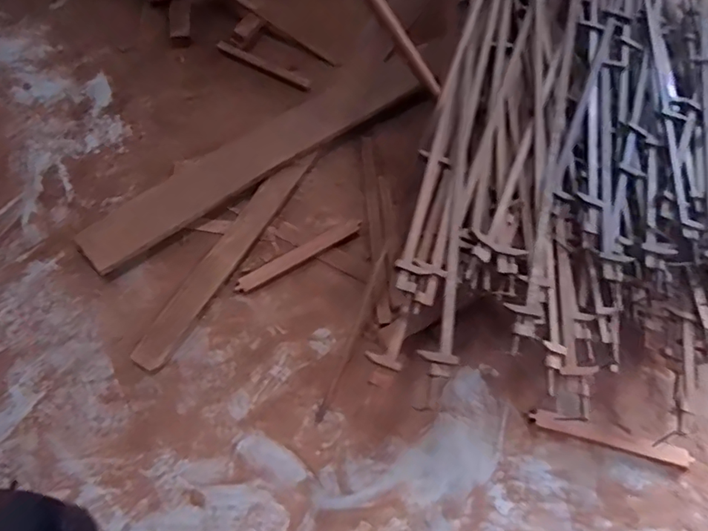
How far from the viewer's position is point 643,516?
4.420 feet

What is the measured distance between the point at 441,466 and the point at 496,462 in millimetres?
145

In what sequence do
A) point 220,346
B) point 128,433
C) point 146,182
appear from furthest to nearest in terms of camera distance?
point 146,182
point 220,346
point 128,433

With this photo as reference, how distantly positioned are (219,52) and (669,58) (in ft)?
4.59

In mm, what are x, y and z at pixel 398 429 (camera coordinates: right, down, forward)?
(109, 421, 1326)

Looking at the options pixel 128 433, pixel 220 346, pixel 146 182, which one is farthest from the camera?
pixel 146 182

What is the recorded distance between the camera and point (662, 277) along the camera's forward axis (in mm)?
1309

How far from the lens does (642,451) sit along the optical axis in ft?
4.54

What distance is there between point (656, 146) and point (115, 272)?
1.50m

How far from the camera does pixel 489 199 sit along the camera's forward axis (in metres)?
1.28

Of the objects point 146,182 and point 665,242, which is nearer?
point 665,242

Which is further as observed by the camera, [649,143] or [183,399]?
[649,143]

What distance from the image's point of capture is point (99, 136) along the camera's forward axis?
1518 millimetres

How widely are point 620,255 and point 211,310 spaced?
1.04 metres

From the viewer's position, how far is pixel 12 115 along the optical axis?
146.6 centimetres

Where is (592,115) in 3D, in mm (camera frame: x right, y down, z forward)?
(632, -405, 1426)

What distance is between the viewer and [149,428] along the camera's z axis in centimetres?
121.1

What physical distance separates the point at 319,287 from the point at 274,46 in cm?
91.0

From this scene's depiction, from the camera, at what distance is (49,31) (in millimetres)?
1610

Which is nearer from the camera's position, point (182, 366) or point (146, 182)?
point (182, 366)

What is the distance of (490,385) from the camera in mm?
1438

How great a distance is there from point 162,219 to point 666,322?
4.433ft

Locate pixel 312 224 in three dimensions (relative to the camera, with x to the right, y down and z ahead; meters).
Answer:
(-0.131, -0.126, 1.529)
